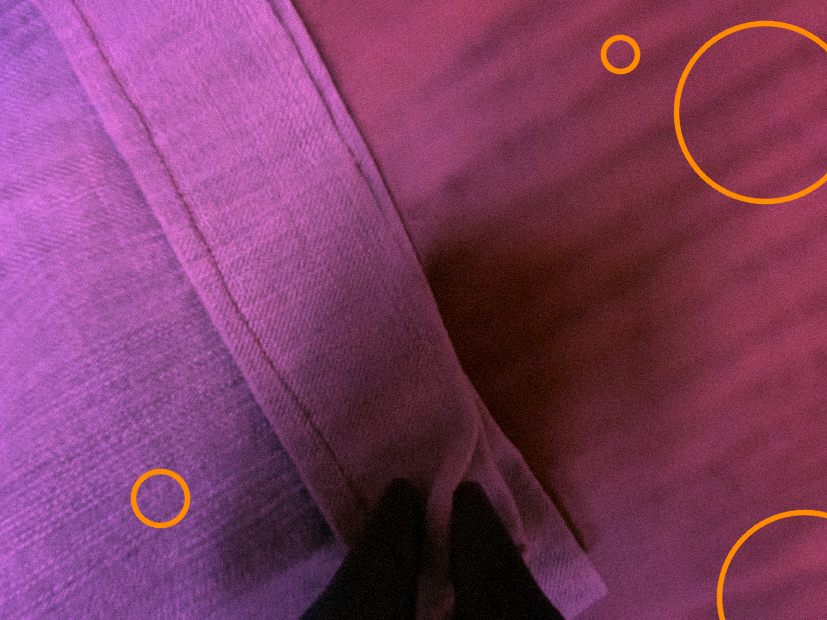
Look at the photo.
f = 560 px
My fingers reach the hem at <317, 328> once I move 2.2 cm left, 2.3 cm up and 2.3 cm forward.
